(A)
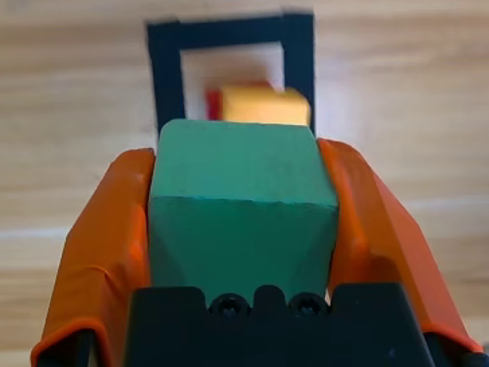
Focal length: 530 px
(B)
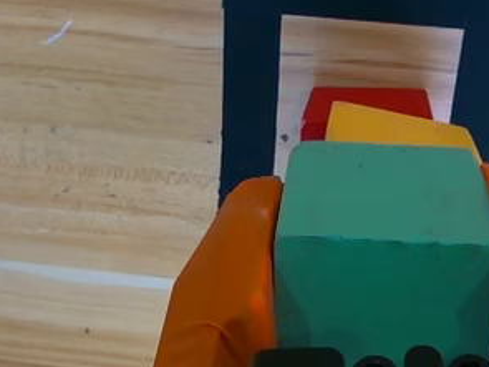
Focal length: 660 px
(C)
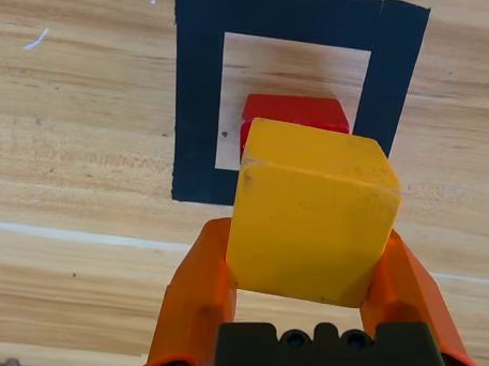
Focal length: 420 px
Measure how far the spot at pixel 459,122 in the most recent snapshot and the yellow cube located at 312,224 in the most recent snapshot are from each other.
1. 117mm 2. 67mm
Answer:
1
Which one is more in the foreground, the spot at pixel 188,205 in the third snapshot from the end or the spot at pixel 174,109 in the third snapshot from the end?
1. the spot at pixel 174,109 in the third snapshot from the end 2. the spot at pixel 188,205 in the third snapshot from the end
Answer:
2
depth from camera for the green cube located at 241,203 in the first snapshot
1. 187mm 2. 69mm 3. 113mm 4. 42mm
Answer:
3
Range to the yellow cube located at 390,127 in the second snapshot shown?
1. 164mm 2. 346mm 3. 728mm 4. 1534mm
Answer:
1
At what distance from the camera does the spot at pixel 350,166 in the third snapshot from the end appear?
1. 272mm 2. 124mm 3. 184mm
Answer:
2
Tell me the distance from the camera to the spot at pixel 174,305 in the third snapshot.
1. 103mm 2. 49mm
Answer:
1
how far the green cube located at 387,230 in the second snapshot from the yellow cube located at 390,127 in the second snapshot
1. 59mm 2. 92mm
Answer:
1
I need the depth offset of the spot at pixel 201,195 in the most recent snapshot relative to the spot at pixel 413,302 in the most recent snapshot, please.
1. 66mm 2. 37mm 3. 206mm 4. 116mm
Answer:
4
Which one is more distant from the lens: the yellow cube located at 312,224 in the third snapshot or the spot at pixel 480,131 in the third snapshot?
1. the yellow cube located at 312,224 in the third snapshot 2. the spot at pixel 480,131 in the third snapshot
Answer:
2
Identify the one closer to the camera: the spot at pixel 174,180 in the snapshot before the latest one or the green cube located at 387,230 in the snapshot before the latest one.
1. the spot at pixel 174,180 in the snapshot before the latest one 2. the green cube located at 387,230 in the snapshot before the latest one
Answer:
2
